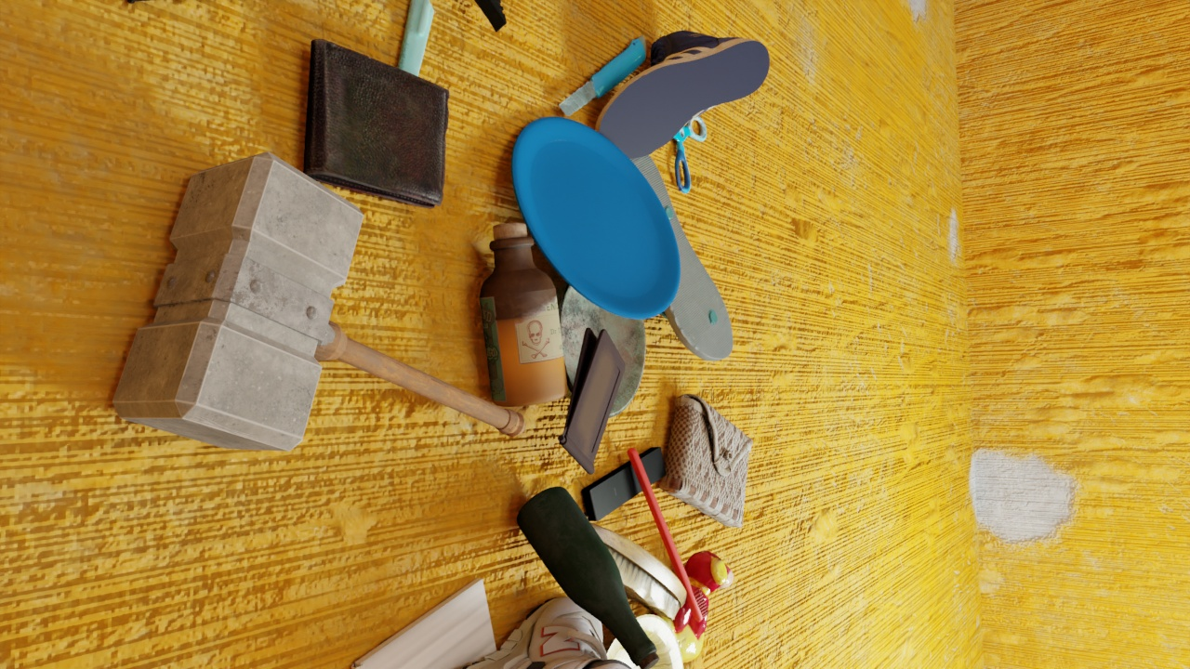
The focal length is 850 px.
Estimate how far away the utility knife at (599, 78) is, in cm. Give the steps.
Edge pixels: (564, 115), (645, 43)
Real size parallel to the image plane ≈ 12.0 cm
Size in pixels = √((645 − 564)² + (115 − 43)²) = 108 px
Depth = focal length × real size ÷ size in pixels = 850 × 12.0 ÷ 108 = 94.4 cm
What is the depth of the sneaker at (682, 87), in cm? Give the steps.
Edge pixels: (598, 131), (752, 39)
Real size parallel to the image plane ≈ 20.6 cm
Size in pixels = √((752 − 598)² + (131 − 39)²) = 179 px
Depth = focal length × real size ÷ size in pixels = 850 × 20.6 ÷ 179 = 97.8 cm
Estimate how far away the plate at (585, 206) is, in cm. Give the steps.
Edge pixels: (530, 122), (659, 314)
Real size parallel to the image plane ≈ 22.9 cm
Size in pixels = √((659 − 530)² + (314 − 122)²) = 231 px
Depth = focal length × real size ÷ size in pixels = 850 × 22.9 ÷ 231 = 84.3 cm
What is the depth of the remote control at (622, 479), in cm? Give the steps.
Edge pixels: (584, 508), (663, 460)
Real size parallel to the image plane ≈ 10.1 cm
Size in pixels = √((663 − 584)² + (508 − 460)²) = 92 px
Depth = focal length × real size ÷ size in pixels = 850 × 10.1 ÷ 92 = 93.3 cm
